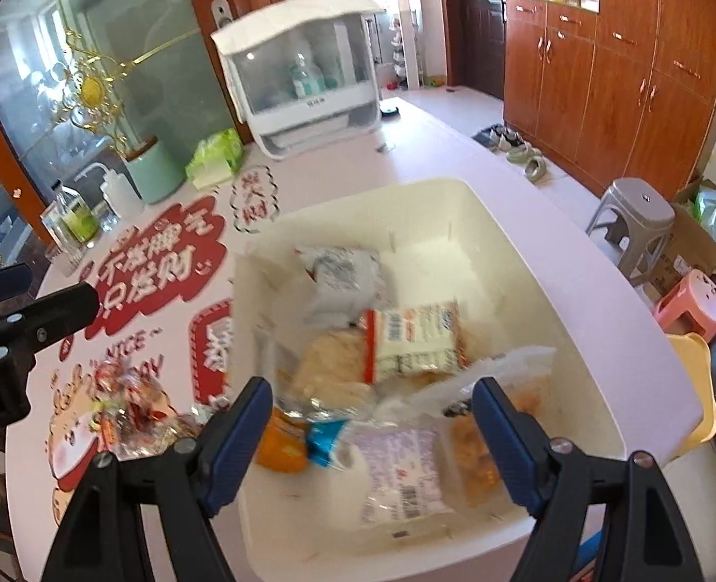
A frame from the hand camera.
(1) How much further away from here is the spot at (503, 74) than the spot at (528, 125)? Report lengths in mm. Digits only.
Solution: 433
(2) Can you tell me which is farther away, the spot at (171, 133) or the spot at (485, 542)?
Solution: spot at (171, 133)
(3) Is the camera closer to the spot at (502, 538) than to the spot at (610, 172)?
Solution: yes
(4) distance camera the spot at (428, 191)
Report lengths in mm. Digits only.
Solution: 317
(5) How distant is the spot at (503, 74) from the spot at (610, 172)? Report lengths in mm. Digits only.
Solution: 1552
